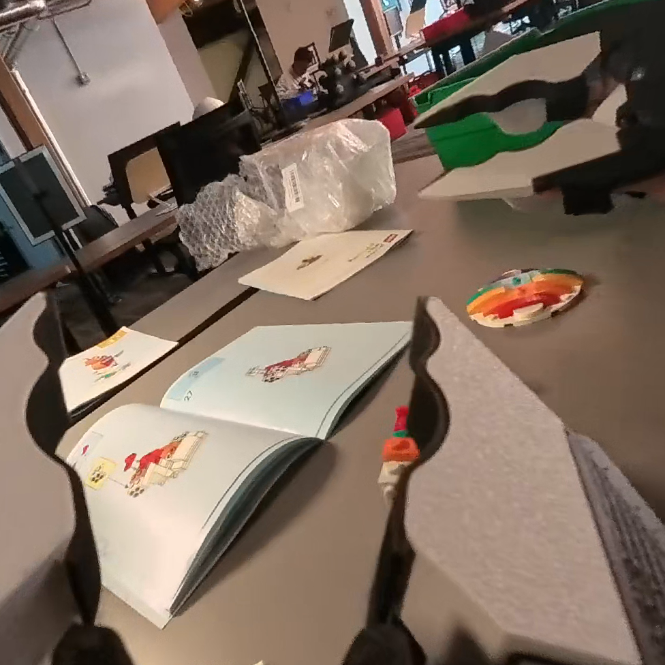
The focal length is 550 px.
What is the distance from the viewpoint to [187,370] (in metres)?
0.470

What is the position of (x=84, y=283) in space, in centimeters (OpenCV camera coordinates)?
(-107.7, -20.2, 218.6)

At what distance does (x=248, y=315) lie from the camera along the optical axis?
1.751 feet

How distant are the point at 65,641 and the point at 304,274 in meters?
0.528

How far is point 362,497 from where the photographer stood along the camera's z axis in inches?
10.20

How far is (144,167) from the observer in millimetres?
2612

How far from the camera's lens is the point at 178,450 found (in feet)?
1.005

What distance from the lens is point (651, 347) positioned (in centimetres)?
28.7

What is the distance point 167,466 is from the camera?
297 mm

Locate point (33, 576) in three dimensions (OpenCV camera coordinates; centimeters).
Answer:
(-3.7, 3.0, 6.0)

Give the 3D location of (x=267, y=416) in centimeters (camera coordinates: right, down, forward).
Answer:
(-4.6, 5.4, 34.4)

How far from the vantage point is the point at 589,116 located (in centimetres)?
36.2

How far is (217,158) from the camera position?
2197 millimetres
